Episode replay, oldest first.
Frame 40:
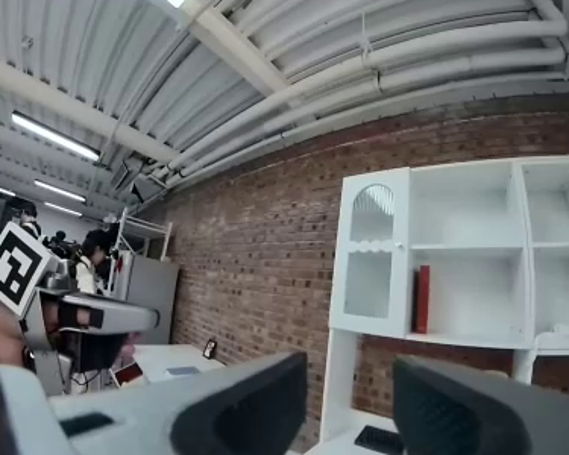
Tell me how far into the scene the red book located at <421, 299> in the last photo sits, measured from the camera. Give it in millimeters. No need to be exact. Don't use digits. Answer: Six hundred ninety-one millimetres.
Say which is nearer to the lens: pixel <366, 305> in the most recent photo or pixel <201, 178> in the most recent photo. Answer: Pixel <366, 305> in the most recent photo.
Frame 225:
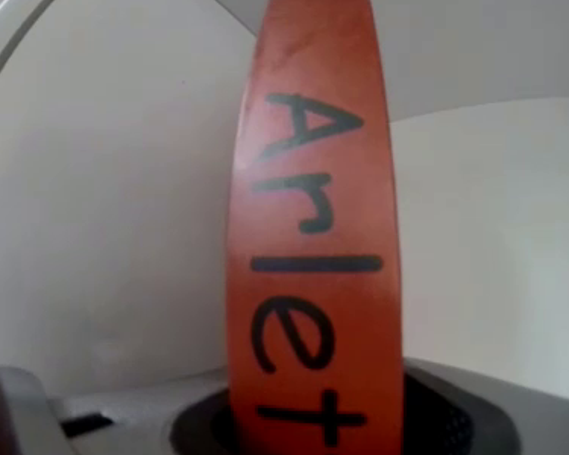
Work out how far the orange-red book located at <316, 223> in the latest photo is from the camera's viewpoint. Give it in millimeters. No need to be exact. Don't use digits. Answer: Fifty-six millimetres.
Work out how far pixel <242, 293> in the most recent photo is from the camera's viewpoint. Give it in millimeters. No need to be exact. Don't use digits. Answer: Sixty millimetres.
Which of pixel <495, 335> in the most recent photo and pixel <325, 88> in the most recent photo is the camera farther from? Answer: Pixel <495, 335> in the most recent photo.
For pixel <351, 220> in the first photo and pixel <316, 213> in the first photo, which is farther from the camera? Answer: Pixel <316, 213> in the first photo.
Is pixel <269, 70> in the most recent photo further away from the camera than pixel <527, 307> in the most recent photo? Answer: No.
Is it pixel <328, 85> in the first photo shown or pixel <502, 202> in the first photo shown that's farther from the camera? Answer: Pixel <328, 85> in the first photo shown.
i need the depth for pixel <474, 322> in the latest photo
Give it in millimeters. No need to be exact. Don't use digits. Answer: One hundred twenty-two millimetres.
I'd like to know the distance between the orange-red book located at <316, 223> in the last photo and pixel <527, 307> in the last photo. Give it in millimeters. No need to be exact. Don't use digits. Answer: One hundred seventy-seven millimetres.
